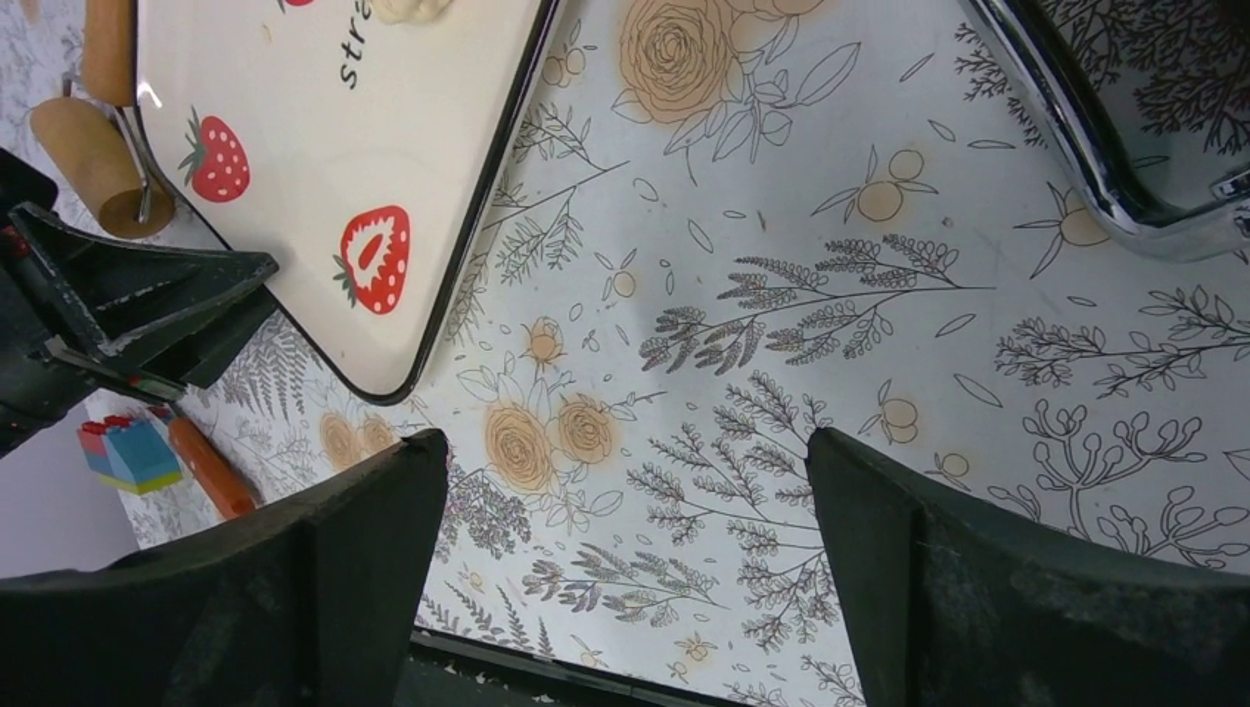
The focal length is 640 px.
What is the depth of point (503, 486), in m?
0.29
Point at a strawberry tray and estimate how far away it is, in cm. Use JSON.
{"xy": [327, 118], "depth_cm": 28.8}
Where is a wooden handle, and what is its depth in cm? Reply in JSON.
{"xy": [106, 43], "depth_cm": 34.4}
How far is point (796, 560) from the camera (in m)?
0.21
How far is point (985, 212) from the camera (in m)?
0.16
